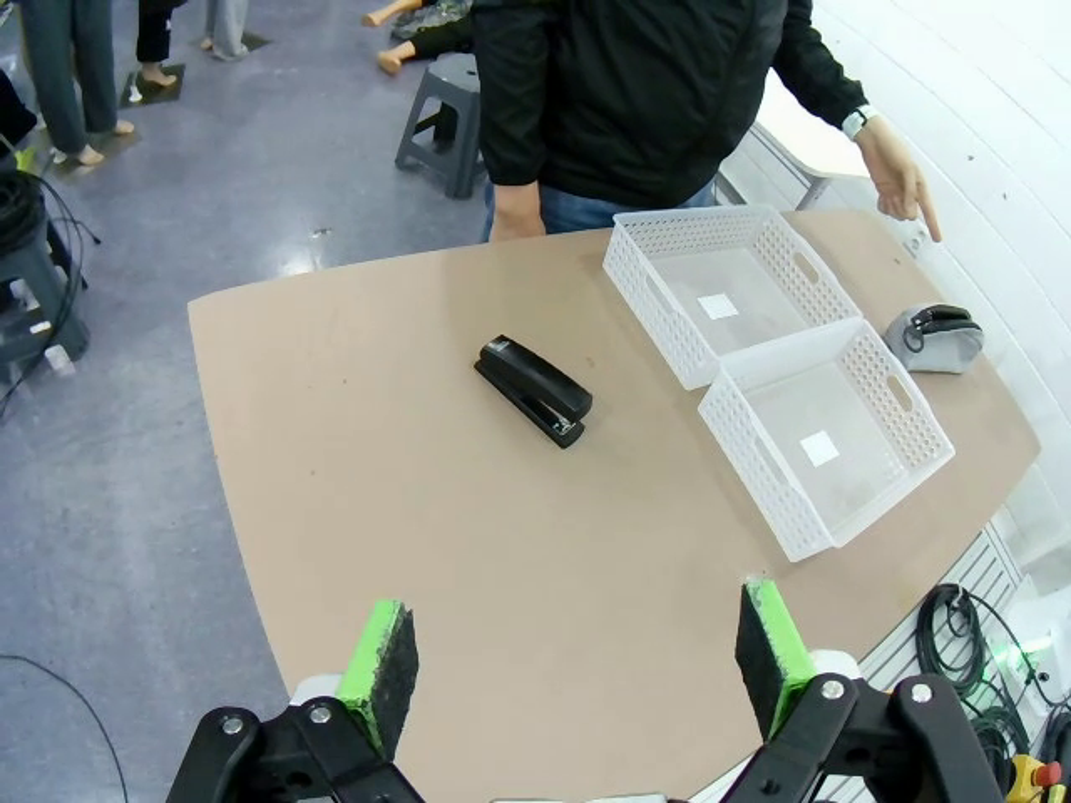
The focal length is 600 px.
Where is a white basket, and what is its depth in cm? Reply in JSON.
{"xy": [720, 280], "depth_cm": 75.5}
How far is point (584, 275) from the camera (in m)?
0.692
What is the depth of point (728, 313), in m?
0.725
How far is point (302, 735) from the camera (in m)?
0.091
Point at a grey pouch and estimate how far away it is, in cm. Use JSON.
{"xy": [934, 338], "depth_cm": 75.7}
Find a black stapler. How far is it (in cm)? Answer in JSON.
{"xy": [544, 393], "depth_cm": 53.5}
